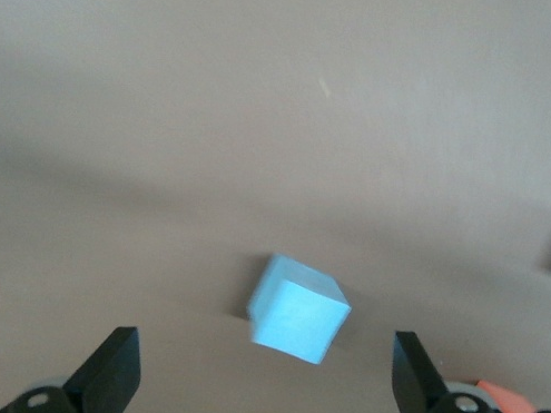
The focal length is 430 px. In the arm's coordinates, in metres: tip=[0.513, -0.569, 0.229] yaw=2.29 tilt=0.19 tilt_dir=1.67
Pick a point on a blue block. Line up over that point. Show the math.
Blue block: at (298, 307)
Where the gripper would land: (242, 214)
Gap right in the image ≈ 0.038 m
Gap up in the image ≈ -0.061 m
Image right, in the arm's axes = (cos(yaw), sin(yaw)) = (cos(2.29), sin(2.29)) = (-0.659, 0.752)
Image up, in the arm's axes = (-sin(yaw), cos(yaw)) = (-0.752, -0.659)
Move = gap right · image right + gap up · image up = 0.038 · (-0.659, 0.752) + (-0.061) · (-0.752, -0.659) = (0.021, 0.069) m
New position = tip + move = (0.513, -0.569) + (0.021, 0.069) = (0.534, -0.500) m
Length of the move = √(0.021² + 0.069²) = 0.072 m
Lined up to begin with (within 0.02 m)? 0.072 ≥ 0.02, so no
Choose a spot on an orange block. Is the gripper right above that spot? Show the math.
Orange block: at (514, 404)
Where the gripper would land: (242, 214)
Gap right in the image ≈ 0.267 m
Gap up in the image ≈ -0.211 m
Image right, in the arm's axes = (cos(yaw), sin(yaw)) = (cos(2.29), sin(2.29)) = (-0.659, 0.752)
Image up, in the arm's axes = (-sin(yaw), cos(yaw)) = (-0.752, -0.659)
Move = gap right · image right + gap up · image up = 0.267 · (-0.659, 0.752) + (-0.211) · (-0.752, -0.659) = (-0.017, 0.340) m
New position = tip + move = (0.513, -0.569) + (-0.017, 0.340) = (0.496, -0.229) m
Length of the move = √((-0.017)² + 0.340²) = 0.340 m
Lined up (within 0.02 m)? 0.340 ≥ 0.02, so no
